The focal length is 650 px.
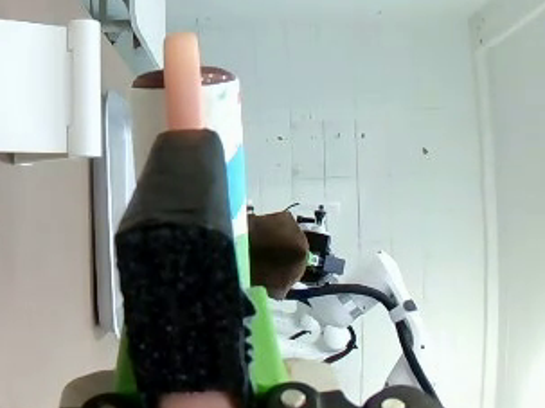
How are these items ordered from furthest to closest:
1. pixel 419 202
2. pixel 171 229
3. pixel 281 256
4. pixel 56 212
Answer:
pixel 419 202
pixel 281 256
pixel 56 212
pixel 171 229

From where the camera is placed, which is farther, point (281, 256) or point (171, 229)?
point (281, 256)

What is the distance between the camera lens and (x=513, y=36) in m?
3.574

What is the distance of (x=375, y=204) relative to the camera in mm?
4176

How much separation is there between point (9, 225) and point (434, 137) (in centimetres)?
386.1

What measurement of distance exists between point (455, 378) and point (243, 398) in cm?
430.3

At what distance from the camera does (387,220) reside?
13.672 feet

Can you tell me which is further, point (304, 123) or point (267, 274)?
point (304, 123)

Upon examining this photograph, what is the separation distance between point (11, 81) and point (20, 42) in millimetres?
32

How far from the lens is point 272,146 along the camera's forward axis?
13.890 feet

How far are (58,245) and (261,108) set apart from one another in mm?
3617

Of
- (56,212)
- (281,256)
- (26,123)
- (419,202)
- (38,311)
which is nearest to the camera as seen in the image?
(26,123)

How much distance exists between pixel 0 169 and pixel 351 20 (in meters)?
3.950

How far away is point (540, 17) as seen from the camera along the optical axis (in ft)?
10.557

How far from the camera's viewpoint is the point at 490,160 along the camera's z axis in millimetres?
4020

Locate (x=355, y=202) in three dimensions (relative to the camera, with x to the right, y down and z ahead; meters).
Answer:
(0.540, -0.009, 4.188)

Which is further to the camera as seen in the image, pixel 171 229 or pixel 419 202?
pixel 419 202

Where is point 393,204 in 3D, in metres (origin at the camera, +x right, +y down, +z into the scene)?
(0.784, 0.005, 4.167)

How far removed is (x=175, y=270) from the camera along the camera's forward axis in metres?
0.097

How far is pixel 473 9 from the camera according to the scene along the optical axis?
3.900 m

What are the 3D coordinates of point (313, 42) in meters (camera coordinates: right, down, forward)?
(0.293, -1.066, 4.223)

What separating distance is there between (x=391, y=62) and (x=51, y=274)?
12.499 ft

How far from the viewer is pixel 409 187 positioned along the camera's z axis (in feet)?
13.643
